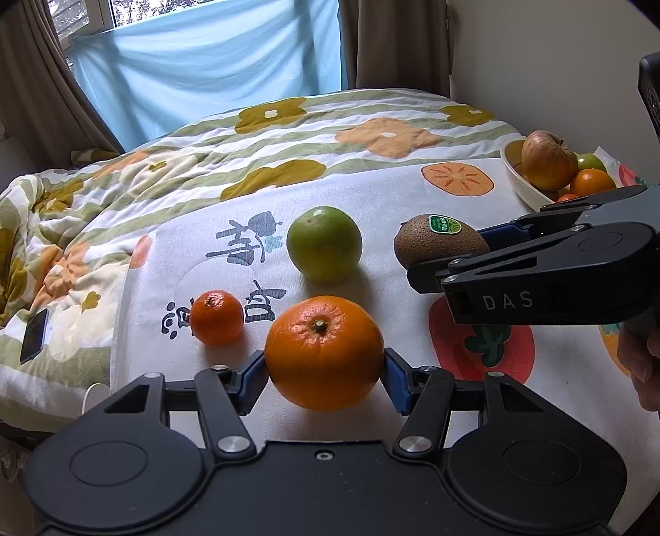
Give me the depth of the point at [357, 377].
approximately 12.1 centimetres
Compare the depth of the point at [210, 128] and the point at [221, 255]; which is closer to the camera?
the point at [221, 255]
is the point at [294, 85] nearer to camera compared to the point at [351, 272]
no
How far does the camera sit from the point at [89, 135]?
approximately 104.9 centimetres
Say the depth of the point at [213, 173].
approximately 77.4 centimetres
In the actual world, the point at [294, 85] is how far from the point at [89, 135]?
approximately 106.8 centimetres
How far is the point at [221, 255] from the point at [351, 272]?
approximately 11.5 centimetres
